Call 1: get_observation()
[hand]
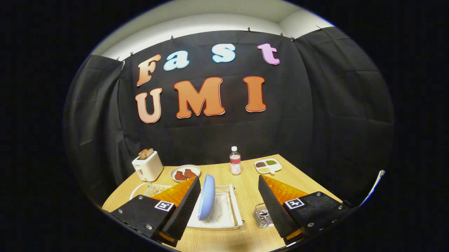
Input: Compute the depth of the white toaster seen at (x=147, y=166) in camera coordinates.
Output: 479 millimetres
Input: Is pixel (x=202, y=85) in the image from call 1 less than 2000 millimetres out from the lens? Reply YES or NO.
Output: YES
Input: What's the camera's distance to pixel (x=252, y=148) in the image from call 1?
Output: 801 millimetres
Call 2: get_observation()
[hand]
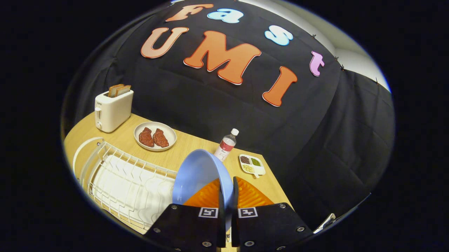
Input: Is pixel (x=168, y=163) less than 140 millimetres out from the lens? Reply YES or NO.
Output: NO
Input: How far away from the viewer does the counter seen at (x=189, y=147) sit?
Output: 492 millimetres
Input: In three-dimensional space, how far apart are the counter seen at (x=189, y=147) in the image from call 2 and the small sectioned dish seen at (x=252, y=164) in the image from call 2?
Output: 315 millimetres
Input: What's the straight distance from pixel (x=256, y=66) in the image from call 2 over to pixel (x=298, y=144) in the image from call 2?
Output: 722 millimetres
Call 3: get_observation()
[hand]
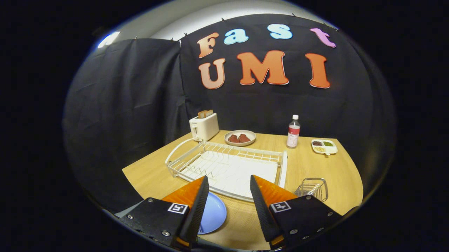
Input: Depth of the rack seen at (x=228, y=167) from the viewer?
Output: 424 millimetres
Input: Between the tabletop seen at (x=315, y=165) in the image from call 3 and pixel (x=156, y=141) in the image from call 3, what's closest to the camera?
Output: the tabletop seen at (x=315, y=165) in the image from call 3
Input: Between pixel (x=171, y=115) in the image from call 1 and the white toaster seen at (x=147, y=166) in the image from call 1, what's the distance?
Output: 437 millimetres
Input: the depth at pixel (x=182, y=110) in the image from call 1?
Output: 735 millimetres
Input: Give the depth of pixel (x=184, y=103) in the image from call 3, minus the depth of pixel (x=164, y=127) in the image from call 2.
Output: 567 millimetres
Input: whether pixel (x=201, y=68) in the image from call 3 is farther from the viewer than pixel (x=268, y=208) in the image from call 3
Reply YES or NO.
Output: YES
